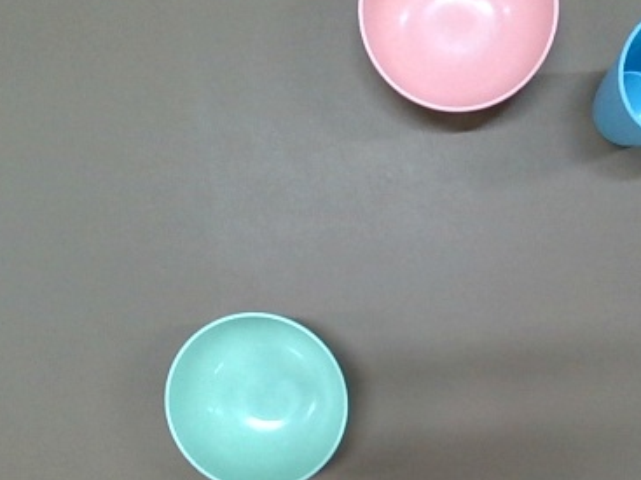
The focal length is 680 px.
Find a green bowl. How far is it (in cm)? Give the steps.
Position in the image: (257, 391)
Edge pixels: (165, 402), (346, 402)
Size in the image = 346 - 165 = 181 px
Actual size ≈ 13.8 cm
Distance = focal length · actual size / size in the image = 680 · 13.8 / 181 = 51.8 cm
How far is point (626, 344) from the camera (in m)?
0.54
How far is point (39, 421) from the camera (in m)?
0.56
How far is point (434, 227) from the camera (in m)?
0.53
